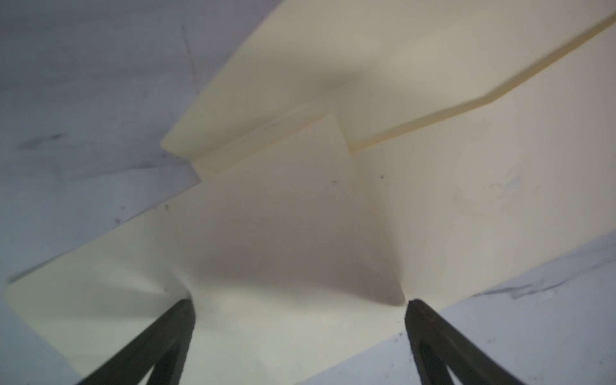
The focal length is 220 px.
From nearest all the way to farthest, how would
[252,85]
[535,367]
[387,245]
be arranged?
[252,85], [387,245], [535,367]

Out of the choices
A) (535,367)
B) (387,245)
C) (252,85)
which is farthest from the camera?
(535,367)

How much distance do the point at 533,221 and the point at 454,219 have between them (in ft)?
0.128

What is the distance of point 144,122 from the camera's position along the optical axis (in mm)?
75

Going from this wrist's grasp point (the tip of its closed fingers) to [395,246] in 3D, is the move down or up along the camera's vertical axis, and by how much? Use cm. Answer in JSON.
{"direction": "up", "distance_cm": 2.7}

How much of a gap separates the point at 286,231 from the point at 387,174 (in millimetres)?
46

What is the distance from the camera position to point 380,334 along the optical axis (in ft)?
0.356

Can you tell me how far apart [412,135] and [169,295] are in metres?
0.115

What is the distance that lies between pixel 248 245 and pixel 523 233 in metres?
0.124

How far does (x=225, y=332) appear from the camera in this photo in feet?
0.322

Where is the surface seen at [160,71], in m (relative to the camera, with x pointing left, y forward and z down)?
(0.047, 0.072, -0.037)

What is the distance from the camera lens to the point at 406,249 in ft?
0.315

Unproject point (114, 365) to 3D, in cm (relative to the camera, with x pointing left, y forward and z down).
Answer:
(5.4, 6.2, 4.8)

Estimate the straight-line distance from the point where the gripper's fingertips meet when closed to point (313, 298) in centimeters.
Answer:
0.7

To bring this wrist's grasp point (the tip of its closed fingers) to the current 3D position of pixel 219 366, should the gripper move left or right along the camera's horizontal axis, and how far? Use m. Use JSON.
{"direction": "left", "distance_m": 0.040}

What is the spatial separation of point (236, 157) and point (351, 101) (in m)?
0.045

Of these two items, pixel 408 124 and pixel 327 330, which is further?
pixel 327 330

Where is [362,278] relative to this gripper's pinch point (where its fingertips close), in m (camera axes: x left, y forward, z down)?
(-0.027, 0.003, -0.013)

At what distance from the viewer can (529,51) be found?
7.7 cm

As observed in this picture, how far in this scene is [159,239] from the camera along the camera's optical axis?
3.28 inches

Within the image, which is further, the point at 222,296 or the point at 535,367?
the point at 535,367

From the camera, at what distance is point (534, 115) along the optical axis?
0.084 m

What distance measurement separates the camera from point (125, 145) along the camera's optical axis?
0.250ft

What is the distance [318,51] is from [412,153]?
0.162ft

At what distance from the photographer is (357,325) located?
0.105 meters

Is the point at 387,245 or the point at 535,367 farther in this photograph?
the point at 535,367

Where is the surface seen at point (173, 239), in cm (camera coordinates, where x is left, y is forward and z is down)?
(5.0, 8.4, 1.8)
